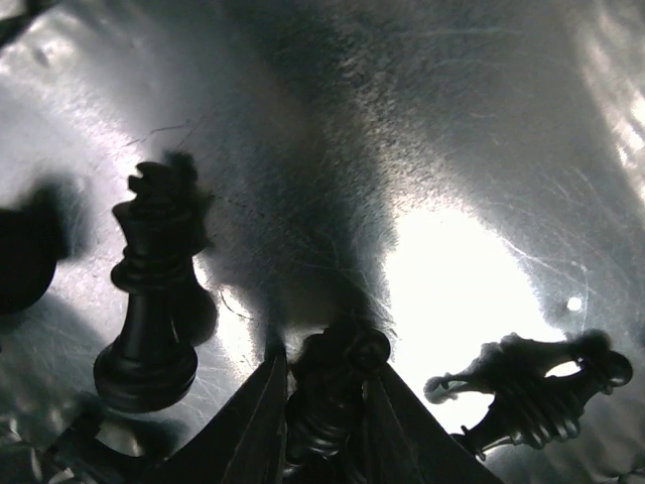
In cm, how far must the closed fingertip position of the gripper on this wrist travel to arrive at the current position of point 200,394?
3.4

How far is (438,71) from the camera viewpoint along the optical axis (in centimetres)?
6.9

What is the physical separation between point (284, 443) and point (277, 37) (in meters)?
0.08

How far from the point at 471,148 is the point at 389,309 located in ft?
0.13

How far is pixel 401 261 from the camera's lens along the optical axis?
8.5 centimetres

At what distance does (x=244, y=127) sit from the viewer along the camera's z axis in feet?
0.24

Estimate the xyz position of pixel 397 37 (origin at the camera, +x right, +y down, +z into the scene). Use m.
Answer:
(0.012, -0.035, 0.066)

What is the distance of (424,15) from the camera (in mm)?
65

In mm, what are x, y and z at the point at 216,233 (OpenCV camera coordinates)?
(-22, -2, 82)

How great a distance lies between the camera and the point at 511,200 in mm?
79

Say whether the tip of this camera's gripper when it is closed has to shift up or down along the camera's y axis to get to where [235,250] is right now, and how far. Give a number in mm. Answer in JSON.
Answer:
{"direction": "up", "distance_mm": 32}

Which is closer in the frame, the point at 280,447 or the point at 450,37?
the point at 450,37

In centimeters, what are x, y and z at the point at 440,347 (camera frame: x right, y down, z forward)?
(2.8, 2.5, 9.5)

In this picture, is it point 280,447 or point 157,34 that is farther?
point 280,447

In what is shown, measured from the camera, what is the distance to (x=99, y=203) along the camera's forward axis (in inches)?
3.07

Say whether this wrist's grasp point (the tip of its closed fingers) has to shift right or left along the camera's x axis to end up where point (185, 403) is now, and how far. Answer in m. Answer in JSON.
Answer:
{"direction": "left", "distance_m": 0.037}

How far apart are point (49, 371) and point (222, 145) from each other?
0.241ft

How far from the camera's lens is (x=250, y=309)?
0.295 ft

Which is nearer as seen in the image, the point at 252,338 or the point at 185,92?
the point at 185,92

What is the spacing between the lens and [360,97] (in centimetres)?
7.0

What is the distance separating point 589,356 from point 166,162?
0.10 metres

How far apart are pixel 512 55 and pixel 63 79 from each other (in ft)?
0.26

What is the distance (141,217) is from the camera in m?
0.07

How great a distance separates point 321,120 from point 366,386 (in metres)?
0.06

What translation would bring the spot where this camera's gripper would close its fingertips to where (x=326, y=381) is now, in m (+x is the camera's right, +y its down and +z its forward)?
(0.000, -0.004, -0.011)
